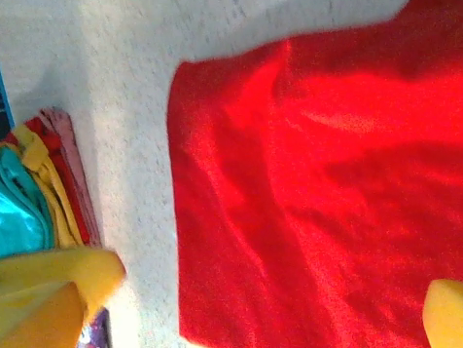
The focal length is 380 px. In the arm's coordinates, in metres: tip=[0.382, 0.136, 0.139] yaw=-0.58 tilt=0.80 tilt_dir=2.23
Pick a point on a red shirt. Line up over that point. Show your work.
Red shirt: pixel (372, 195)
Going straight down, the gripper lands at: (407, 206)
Offset right in the picture ≈ -0.015 m
Offset up in the picture ≈ 0.001 m
Picture right, in the arm's axes = (cos(yaw), sin(yaw)) = (cos(-0.58), sin(-0.58)) = (0.836, -0.548)
Picture up, in the arm's axes = (-sin(yaw), cos(yaw)) = (0.548, 0.836)
Move = offset right × picture right + offset up × picture up = -0.015 × (0.836, -0.548) + 0.001 × (0.548, 0.836) = (-0.012, 0.009) m
New position = tip + move = (0.382, 0.136) + (-0.012, 0.009) = (0.370, 0.145) m
Distance to move = √((-0.012)² + 0.009²) = 0.015 m
Lined up before moving (within 0.02 m)? 0.015 < 0.02, so yes
